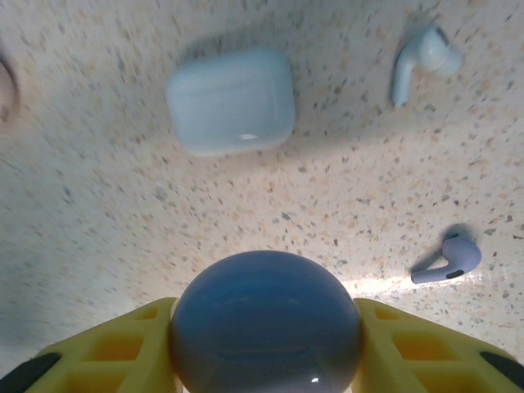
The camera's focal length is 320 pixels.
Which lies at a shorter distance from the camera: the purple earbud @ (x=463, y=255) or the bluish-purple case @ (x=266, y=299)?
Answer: The bluish-purple case.
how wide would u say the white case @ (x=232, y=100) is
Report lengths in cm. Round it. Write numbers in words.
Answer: Six centimetres.
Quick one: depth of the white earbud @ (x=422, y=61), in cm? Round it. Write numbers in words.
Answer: Thirteen centimetres.
